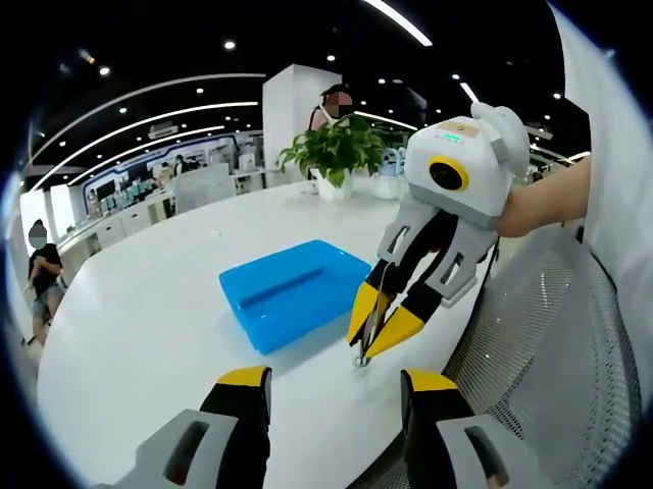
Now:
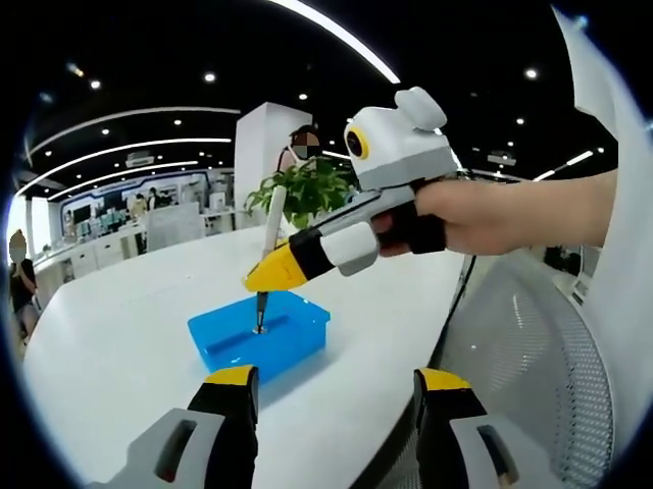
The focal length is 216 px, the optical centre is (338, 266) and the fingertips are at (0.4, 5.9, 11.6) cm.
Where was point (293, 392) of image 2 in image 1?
[326, 350]
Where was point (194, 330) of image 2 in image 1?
[226, 284]
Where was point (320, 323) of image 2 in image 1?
[358, 274]
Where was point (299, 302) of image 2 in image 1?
[335, 253]
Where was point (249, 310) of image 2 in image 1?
[283, 262]
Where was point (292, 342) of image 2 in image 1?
[327, 296]
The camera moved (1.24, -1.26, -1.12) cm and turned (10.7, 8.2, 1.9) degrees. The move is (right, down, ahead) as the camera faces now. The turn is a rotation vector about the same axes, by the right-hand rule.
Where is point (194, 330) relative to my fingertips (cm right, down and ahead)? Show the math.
Same point in image 1: (226, 284)
Lens distortion: too large to triangulate
Estimated depth ≈ 23.5 cm
Right of the camera ≈ -19.5 cm
Down from the camera ≈ 8.7 cm
Offset = (right, down, depth) - fingertips = (-19.5, 8.7, 23.5) - (0.4, 5.9, 11.6) = (-19.9, 2.8, 11.9) cm
Would the fingertips close on that exact spot? no
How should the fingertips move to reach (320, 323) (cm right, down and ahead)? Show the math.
Same point in image 1: (358, 274)
Lens distortion: small
Without the rotation = (358, 274) rotated by (-10.7, -8.2, -1.9) degrees = (328, 315)
Disparity in x = 328 - 320 = 8 px, too small to triangulate
Estimated depth ≈ 27.2 cm
Right of the camera ≈ -2.3 cm
Down from the camera ≈ 7.4 cm
Offset = (right, down, depth) - fingertips = (-2.3, 7.4, 27.2) - (0.4, 5.9, 11.6) = (-2.7, 1.5, 15.6) cm
Would the fingertips close on that exact spot? no
